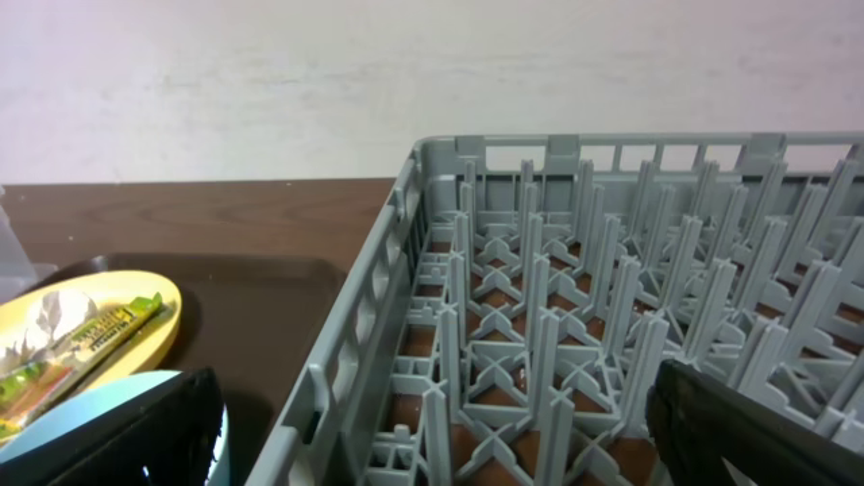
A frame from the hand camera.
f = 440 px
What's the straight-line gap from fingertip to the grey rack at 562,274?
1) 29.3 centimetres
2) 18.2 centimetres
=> 1)
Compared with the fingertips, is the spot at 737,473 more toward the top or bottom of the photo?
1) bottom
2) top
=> 1)
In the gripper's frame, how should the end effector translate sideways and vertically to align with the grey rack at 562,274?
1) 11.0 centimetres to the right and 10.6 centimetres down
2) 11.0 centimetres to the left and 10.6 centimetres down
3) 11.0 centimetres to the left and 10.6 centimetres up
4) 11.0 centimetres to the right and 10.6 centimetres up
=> 1)
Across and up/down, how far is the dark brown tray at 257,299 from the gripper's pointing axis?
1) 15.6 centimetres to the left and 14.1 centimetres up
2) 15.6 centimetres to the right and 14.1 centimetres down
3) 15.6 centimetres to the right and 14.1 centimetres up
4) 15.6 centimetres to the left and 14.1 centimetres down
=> 4)
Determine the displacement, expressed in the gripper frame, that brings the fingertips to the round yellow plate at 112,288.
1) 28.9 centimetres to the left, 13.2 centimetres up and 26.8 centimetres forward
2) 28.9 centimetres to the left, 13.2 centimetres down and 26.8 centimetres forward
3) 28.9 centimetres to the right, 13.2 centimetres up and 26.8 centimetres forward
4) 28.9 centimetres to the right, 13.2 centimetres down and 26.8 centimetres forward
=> 2)
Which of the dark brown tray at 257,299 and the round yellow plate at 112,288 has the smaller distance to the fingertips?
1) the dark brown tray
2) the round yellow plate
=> 1)
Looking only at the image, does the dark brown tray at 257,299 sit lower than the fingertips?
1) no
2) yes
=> 1)
